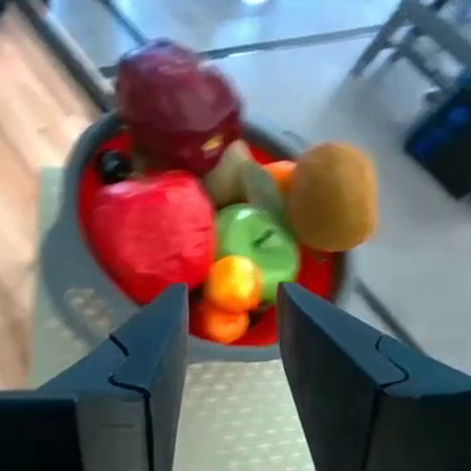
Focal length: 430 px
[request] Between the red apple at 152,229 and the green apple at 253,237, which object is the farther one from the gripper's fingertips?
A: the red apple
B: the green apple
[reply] B: the green apple
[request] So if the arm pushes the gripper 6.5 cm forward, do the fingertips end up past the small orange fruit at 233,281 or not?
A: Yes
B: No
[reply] B: No
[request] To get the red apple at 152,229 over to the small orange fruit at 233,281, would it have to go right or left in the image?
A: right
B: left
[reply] A: right
